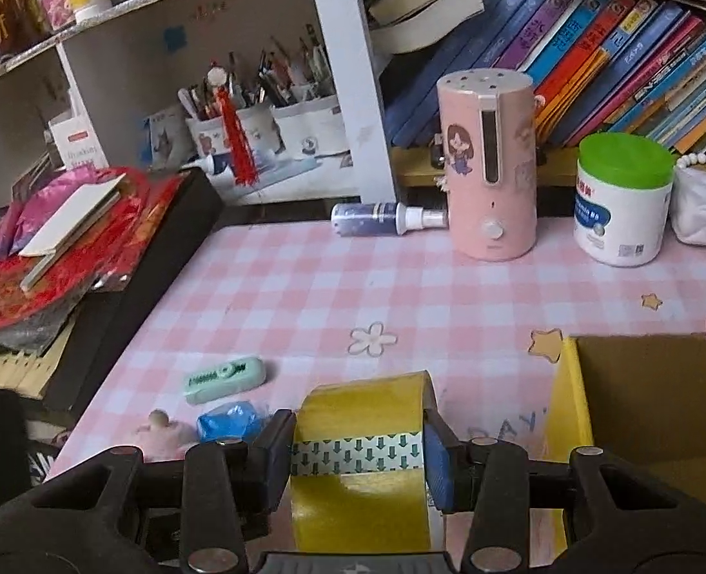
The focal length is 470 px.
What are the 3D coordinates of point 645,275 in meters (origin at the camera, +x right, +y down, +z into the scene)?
(0.269, -0.013, 0.387)

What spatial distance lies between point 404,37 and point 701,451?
447mm

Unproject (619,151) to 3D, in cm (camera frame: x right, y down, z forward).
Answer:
(23.9, -12.4, 37.3)

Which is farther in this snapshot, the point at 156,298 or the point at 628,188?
the point at 156,298

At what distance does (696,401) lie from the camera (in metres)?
0.207

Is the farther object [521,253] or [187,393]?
[521,253]

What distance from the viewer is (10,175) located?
2.685 ft

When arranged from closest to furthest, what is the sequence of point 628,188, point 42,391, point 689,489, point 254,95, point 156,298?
1. point 689,489
2. point 628,188
3. point 42,391
4. point 156,298
5. point 254,95

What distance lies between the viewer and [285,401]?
14.00 inches

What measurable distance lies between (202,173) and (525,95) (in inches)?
16.29

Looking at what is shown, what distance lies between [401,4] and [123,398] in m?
0.468

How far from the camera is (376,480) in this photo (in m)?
0.113

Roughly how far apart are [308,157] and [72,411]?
461 millimetres

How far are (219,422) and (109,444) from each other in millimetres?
134

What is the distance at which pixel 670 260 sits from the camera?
394 millimetres

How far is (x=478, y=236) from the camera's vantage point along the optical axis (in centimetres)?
42.9

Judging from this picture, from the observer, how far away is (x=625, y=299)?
1.211 feet

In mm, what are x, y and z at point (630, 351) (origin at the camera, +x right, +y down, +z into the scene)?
(128, 28, 195)

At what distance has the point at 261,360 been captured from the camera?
15.60 inches

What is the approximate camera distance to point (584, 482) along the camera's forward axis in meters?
0.072

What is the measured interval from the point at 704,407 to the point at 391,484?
0.209 m

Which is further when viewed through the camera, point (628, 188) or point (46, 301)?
point (46, 301)

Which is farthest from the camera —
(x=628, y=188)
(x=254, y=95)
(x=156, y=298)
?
(x=254, y=95)
